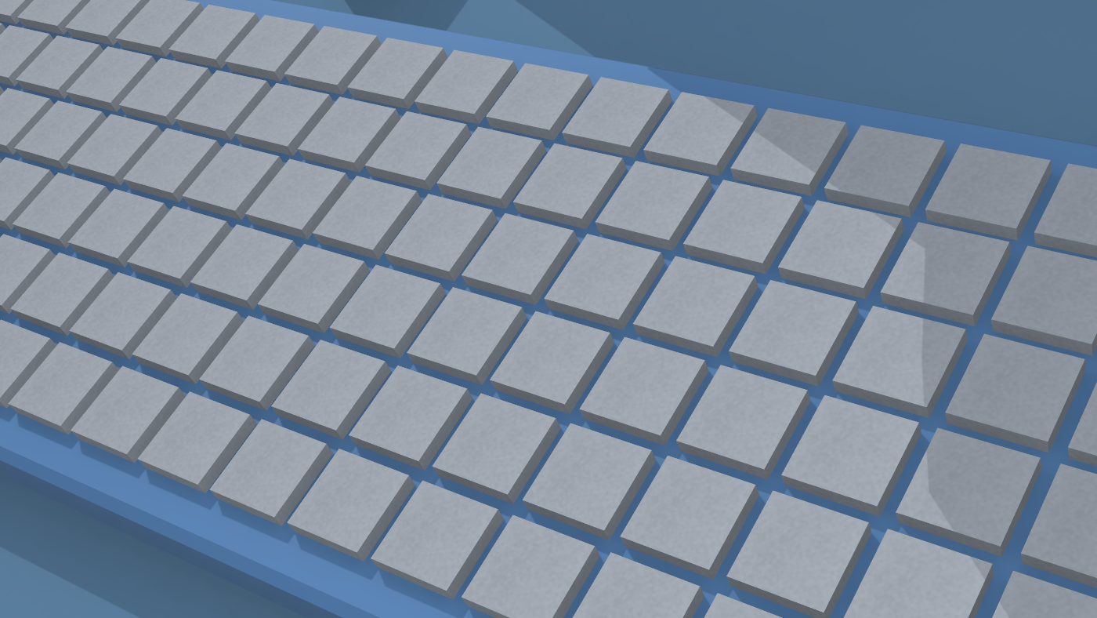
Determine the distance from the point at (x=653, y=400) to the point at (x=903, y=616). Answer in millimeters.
57 millimeters
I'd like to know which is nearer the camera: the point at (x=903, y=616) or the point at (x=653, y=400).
The point at (x=903, y=616)
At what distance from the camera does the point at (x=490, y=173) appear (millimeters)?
301 millimeters
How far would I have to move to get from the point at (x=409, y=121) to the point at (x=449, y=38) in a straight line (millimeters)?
29 millimeters
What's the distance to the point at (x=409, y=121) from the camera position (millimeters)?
319 millimeters
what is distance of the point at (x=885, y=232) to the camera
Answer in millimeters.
261 millimeters
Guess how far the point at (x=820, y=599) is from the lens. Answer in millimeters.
222 millimeters
